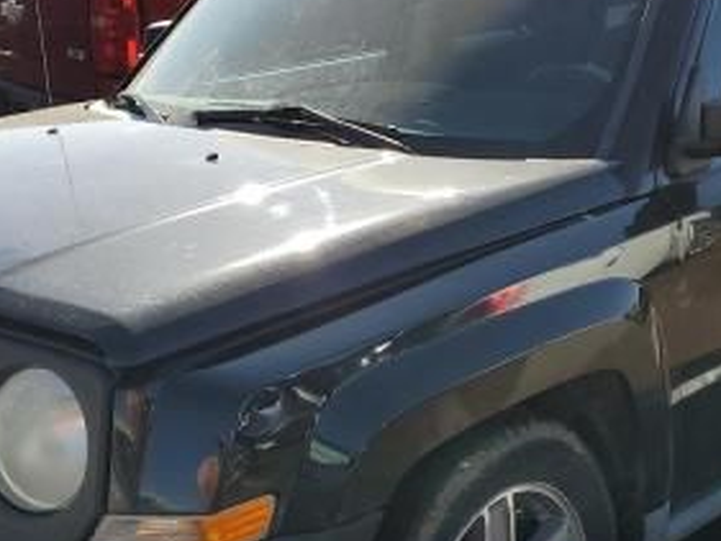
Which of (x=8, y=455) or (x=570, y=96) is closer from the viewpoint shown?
(x=8, y=455)

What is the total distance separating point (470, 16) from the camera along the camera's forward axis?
10.6ft

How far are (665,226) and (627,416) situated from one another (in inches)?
16.5

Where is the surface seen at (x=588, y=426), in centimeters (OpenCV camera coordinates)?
(48, 33, 271)

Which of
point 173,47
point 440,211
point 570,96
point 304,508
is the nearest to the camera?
point 304,508

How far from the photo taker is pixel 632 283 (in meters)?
2.69

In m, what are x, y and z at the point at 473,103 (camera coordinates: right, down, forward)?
(0.26, -0.39, 3.05)

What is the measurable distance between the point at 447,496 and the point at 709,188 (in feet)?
3.49

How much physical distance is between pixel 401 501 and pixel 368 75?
4.27 ft

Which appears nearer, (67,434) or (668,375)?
(67,434)

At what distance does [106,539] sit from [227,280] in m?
0.47

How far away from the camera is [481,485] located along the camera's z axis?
7.79 ft

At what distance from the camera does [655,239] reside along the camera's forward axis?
277 cm

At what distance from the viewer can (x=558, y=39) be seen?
3.06 meters

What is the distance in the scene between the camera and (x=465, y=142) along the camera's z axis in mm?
2936

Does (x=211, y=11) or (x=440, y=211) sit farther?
(x=211, y=11)

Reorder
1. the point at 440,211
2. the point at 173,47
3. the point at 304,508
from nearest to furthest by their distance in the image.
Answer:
the point at 304,508 → the point at 440,211 → the point at 173,47

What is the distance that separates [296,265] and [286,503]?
1.37 feet

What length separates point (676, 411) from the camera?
2911 millimetres

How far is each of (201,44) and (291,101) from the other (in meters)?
0.64

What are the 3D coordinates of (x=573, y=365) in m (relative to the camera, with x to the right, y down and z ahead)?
(0.41, 0.18, 2.51)

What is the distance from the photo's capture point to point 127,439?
2.03 metres

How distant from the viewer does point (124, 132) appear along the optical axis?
3.25 meters
